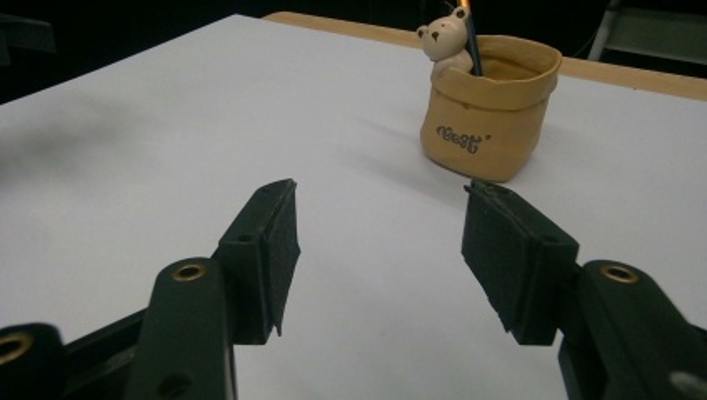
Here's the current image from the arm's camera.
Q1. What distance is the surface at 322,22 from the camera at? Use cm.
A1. 62.4 cm

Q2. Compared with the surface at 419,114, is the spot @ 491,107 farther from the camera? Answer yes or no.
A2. No

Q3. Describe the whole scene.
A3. Two dark gripper jaws are open above a white tabletop. Beyond them stands a tan pot-like container with a small white bear on its rim and a pen or pencil sticking up from it. The background beyond the table is mostly dark.

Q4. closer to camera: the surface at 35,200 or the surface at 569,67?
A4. The surface at 35,200

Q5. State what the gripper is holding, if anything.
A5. Nothing; its jaws are empty

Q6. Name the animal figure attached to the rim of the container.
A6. A small white bear

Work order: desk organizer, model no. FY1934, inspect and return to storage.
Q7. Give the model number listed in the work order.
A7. FY1934

